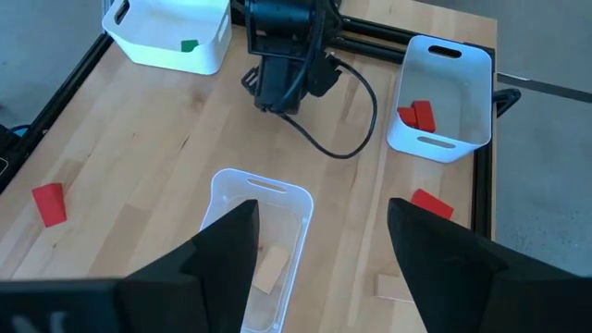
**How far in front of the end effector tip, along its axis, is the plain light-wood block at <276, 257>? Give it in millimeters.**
254 mm

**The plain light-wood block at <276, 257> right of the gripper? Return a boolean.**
False

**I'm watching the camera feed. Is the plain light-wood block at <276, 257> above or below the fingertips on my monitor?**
Below

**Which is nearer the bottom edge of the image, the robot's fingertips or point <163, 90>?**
The robot's fingertips

